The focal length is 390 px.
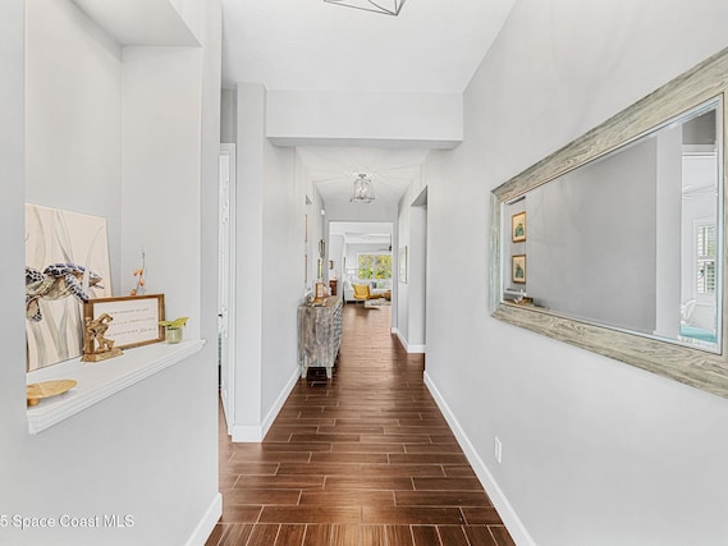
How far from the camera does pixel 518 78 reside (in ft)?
6.22

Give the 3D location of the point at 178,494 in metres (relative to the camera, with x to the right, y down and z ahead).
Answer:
(-0.76, 0.90, 1.60)

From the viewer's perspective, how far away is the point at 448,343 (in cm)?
329

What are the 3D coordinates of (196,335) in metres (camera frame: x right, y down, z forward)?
(-0.74, 0.28, 1.74)

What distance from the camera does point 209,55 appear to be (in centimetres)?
182

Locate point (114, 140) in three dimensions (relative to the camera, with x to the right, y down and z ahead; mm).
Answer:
(-1060, -566, 1670)

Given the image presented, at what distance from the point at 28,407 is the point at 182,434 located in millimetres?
801

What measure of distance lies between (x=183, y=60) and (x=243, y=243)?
1361mm

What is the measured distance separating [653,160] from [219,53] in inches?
75.9

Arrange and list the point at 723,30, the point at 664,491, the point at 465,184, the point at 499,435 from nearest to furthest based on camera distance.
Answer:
the point at 723,30 < the point at 664,491 < the point at 499,435 < the point at 465,184

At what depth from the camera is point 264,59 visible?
8.23ft

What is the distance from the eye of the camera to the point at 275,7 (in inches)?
79.6

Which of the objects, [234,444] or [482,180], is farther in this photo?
[234,444]

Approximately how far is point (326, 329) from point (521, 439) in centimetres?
288

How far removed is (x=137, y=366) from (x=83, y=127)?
94 cm

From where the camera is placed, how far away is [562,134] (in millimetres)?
1479

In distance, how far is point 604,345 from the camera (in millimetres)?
1175

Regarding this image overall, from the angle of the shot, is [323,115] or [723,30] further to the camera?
[323,115]

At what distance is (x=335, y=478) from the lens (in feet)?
7.78

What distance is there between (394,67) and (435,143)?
669 millimetres

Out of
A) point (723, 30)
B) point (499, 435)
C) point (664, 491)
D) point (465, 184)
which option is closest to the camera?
point (723, 30)

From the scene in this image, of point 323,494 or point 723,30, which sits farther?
point 323,494

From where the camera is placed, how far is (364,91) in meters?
2.89
